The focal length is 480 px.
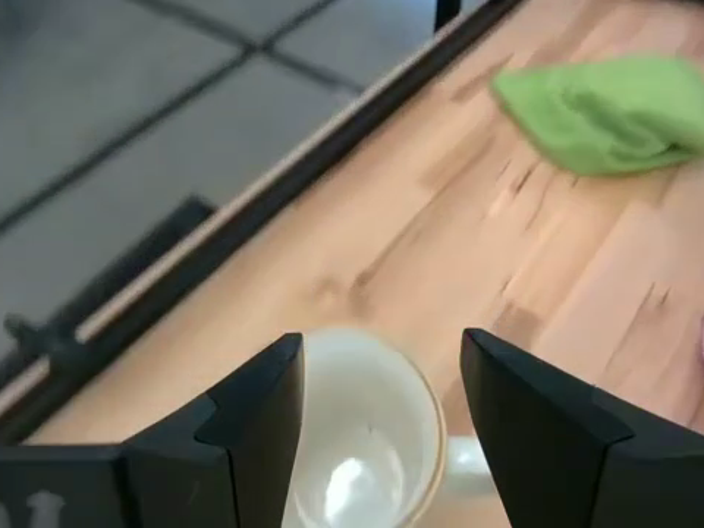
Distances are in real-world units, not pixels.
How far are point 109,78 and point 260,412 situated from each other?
2389 millimetres

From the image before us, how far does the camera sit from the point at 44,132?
1859mm

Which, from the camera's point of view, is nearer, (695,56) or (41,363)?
(41,363)

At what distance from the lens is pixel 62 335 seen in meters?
0.326

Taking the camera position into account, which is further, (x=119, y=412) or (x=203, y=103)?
(x=203, y=103)

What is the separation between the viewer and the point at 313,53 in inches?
80.53

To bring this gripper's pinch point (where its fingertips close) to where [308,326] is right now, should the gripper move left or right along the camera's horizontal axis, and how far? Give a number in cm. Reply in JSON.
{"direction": "left", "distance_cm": 3.9}

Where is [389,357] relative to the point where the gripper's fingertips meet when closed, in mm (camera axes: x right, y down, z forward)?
(10, 20, 97)

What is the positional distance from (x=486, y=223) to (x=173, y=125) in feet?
5.655

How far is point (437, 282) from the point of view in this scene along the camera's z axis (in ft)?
1.203

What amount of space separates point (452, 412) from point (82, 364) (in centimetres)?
25.6

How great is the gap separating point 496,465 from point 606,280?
0.315 m

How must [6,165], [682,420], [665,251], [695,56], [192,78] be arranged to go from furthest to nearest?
[192,78]
[6,165]
[695,56]
[665,251]
[682,420]

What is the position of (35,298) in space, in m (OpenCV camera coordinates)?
(-0.966, 0.105, 1.408)

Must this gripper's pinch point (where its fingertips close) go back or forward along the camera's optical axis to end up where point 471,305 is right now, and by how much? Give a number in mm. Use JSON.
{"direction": "forward", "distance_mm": 244}

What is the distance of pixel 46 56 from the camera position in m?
2.178

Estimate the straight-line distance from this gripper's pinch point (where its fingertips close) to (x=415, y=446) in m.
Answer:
0.097

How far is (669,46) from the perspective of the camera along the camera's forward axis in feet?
1.696

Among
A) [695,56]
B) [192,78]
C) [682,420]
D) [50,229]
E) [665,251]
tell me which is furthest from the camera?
[192,78]

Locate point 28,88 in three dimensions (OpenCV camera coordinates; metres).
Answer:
(-1.430, -0.775, 2.040)

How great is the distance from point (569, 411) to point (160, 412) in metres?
0.310

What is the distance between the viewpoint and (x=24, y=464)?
1.35 inches

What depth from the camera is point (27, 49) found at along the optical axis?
223.2cm

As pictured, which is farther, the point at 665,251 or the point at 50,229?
the point at 50,229

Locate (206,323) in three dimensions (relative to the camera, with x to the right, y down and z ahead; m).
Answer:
(-0.111, 0.045, 0.356)

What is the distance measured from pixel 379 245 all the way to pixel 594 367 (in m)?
0.177

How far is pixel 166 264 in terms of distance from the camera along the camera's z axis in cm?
37.4
